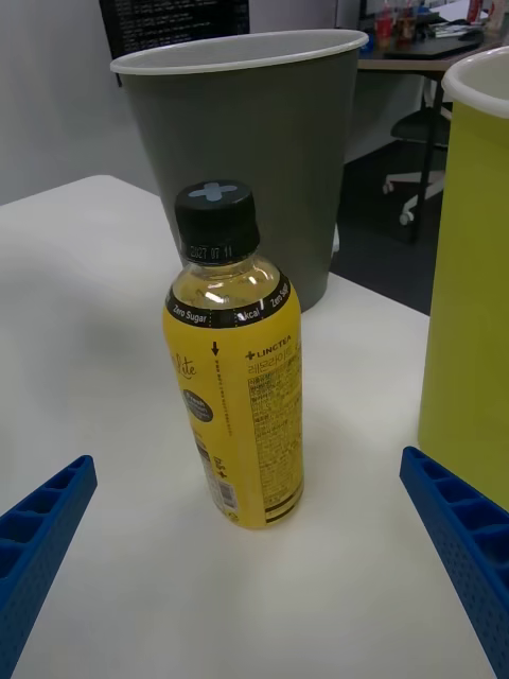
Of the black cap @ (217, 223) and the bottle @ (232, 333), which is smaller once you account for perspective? The black cap.
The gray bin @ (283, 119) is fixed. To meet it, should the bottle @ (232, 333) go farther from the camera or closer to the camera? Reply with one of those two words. Farther.
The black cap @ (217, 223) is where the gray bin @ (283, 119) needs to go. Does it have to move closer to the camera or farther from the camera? Closer.
